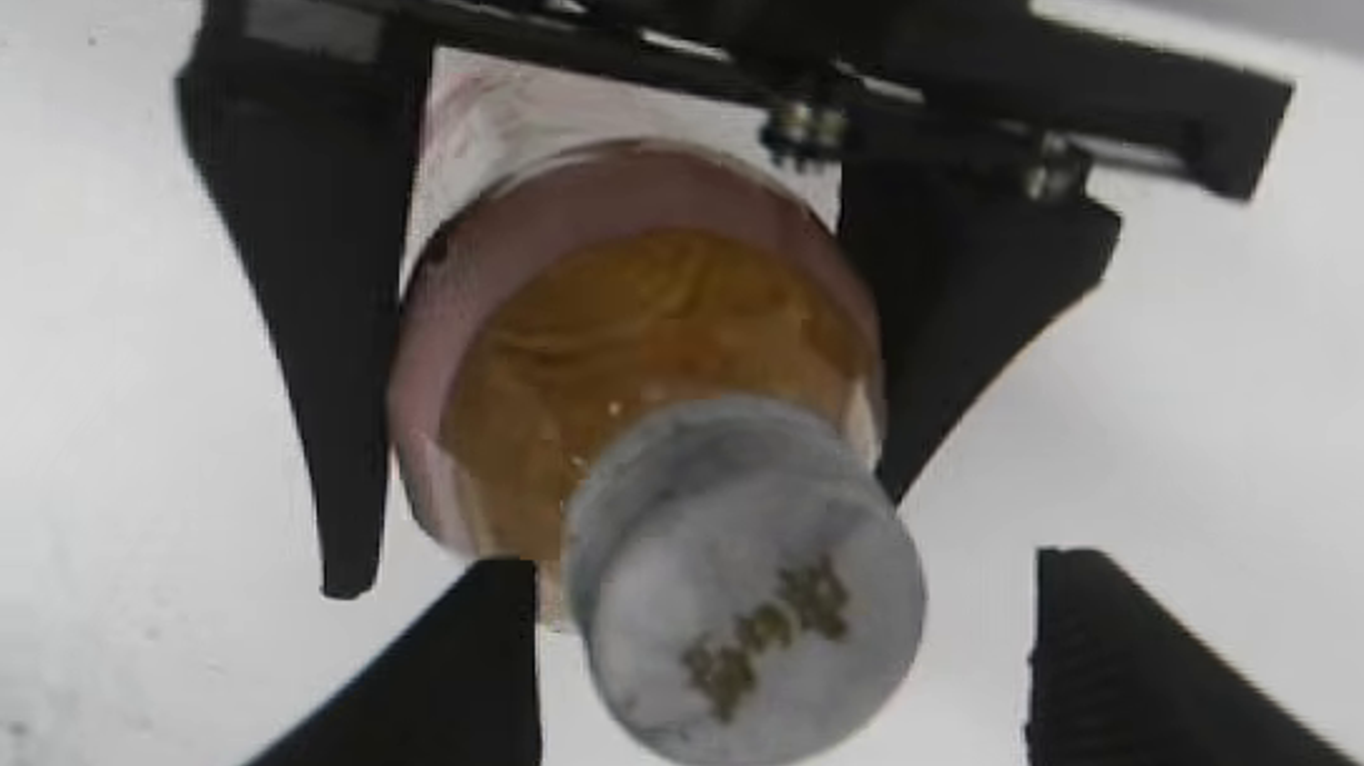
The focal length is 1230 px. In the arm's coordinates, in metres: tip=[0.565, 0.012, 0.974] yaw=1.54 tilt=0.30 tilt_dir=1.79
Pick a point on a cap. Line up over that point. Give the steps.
Cap: at (744, 593)
Spot straight below the gripper: (545, 224)
Offset right in the picture: about -0.011 m, ignoring height (the point only appears right of the landing spot because of the viewpoint)
Offset up in the picture: about 0.020 m, ignoring height (the point only appears below the landing spot because of the viewpoint)
Picture right, in the arm's axes = (cos(yaw), sin(yaw)) = (cos(1.54), sin(1.54)) = (0.031, 1.000)
Picture up, in the arm's axes = (-sin(yaw), cos(yaw)) = (-1.000, 0.031)
Move = offset right * picture right + offset up * picture up = -0.011 * (0.031, 1.000) + 0.020 * (-1.000, 0.031) = (-0.020, -0.010) m
New position = tip + move = (0.565, 0.012) + (-0.020, -0.010) = (0.545, 0.002) m
Length of the move = sqrt((-0.020)^2 + (-0.010)^2) = 0.022 m
Lined up before moving (within 0.02 m)? 0.022 >= 0.02, so no
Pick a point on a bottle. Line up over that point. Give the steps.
Bottle: at (629, 337)
Spot straight below the gripper: (545, 224)
Offset right in the picture: about -0.013 m, ignoring height (the point only appears right of the landing spot because of the viewpoint)
Offset up in the picture: about 0.030 m, ignoring height (the point only appears below the landing spot because of the viewpoint)
Picture right, in the arm's axes = (cos(yaw), sin(yaw)) = (cos(1.54), sin(1.54)) = (0.031, 1.000)
Picture up, in the arm's axes = (-sin(yaw), cos(yaw)) = (-1.000, 0.031)
Move = offset right * picture right + offset up * picture up = -0.013 * (0.031, 1.000) + 0.030 * (-1.000, 0.031) = (-0.030, -0.012) m
New position = tip + move = (0.565, 0.012) + (-0.030, -0.012) = (0.535, 0.000) m
Length of the move = sqrt((-0.030)^2 + (-0.012)^2) = 0.032 m
Lined up before moving (within 0.02 m)? 0.032 >= 0.02, so no
